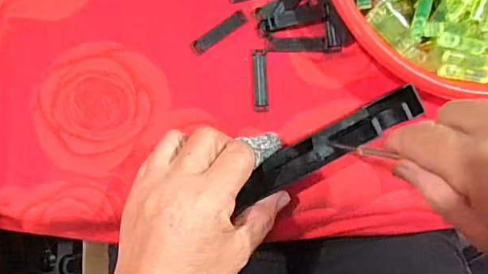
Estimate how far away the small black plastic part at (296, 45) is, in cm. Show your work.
Edges: (265, 44), (327, 44)
Actual size: about 4.5 cm
Size in the image = 327 - 265 = 62 px
Focal length: about 450 px
Depth = focal length * actual size / size in the image = 450 * 4.5 / 62 = 32.7 cm
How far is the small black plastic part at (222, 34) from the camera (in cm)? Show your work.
Edges: (193, 50), (245, 14)
Actual size: about 4.6 cm
Size in the image = sqrt((245 - 193)^2 + (50 - 14)^2) = 63 px
Depth = focal length * actual size / size in the image = 450 * 4.6 / 63 = 32.9 cm
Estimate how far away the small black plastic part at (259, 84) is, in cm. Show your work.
Edges: (258, 49), (261, 111)
Actual size: about 4.6 cm
Size in the image = sqrt((261 - 258)^2 + (111 - 49)^2) = 62 px
Depth = focal length * actual size / size in the image = 450 * 4.6 / 62 = 33.4 cm
